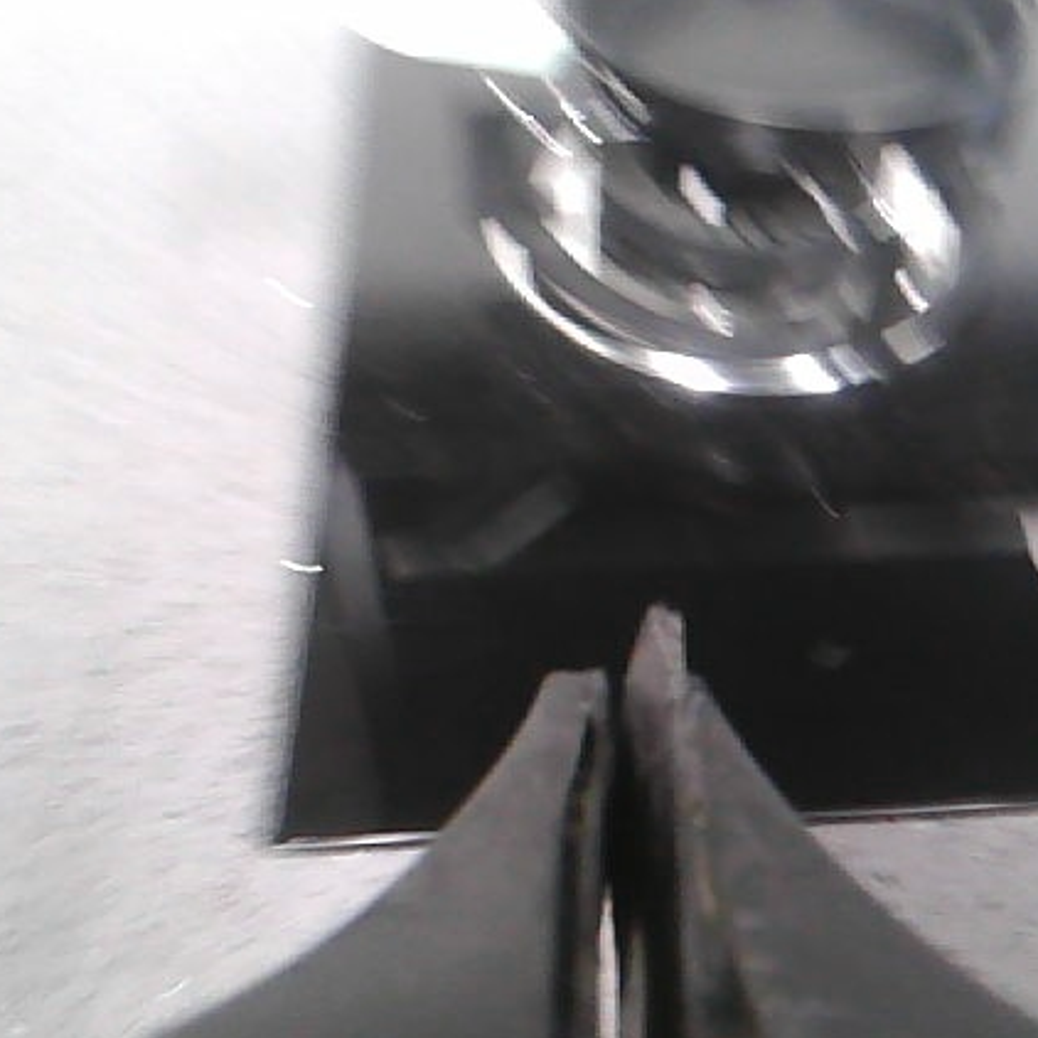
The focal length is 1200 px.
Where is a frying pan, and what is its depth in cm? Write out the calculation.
Pixel: (751, 60)
Endpoints: (591, 68), (1019, 68)
Size in the image = 1019 - 591 = 428 px
Actual size ~ 13.8 cm
Depth = focal length * actual size / size in the image = 1200 * 13.8 / 428 = 38.7 cm
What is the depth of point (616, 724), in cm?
12.4
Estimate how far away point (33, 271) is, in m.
0.451
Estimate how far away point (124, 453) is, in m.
0.386
